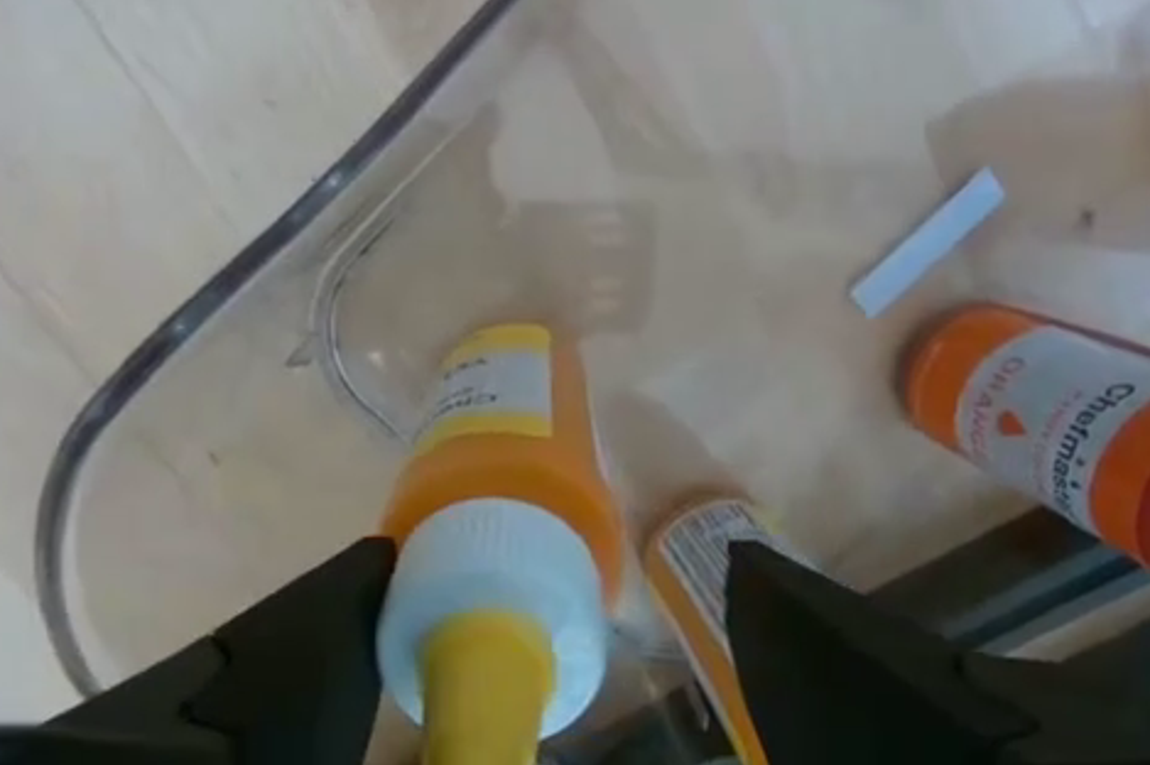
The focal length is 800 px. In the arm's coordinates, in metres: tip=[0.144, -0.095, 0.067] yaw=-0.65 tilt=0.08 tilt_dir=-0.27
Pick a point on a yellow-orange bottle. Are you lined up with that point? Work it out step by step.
Yellow-orange bottle: pixel (498, 516)
Where the gripper would land: (554, 573)
Error right in the picture: about -0.009 m
Error up in the picture: about 0.014 m
Picture right, in the arm's axes = (cos(yaw), sin(yaw)) = (cos(-0.65), sin(-0.65)) = (0.796, -0.605)
Picture up, in the arm's axes = (-sin(yaw), cos(yaw)) = (0.605, 0.796)
Move = error right * picture right + error up * picture up = -0.009 * (0.796, -0.605) + 0.014 * (0.605, 0.796) = (0.001, 0.017) m
Target = tip + move = (0.144, -0.095) + (0.001, 0.017) = (0.145, -0.078) m
Distance to move = sqrt(0.001^2 + 0.017^2) = 0.017 m
Lined up (within 0.02 m)? 0.017 < 0.02, so yes
